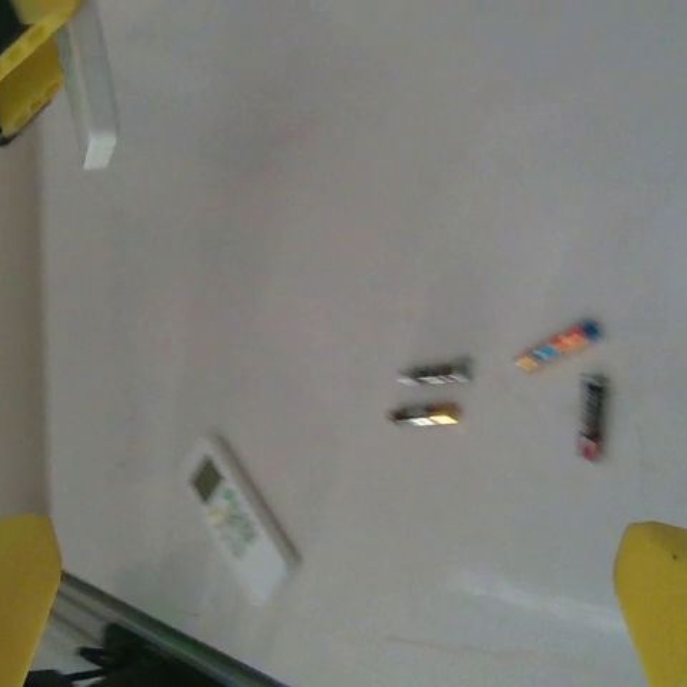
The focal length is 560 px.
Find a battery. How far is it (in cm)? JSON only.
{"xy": [594, 385], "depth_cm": 27.6}
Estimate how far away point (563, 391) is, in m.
0.287
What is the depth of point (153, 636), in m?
0.530
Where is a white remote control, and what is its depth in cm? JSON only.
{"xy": [241, 525], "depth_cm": 43.9}
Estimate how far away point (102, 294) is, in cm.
60.0
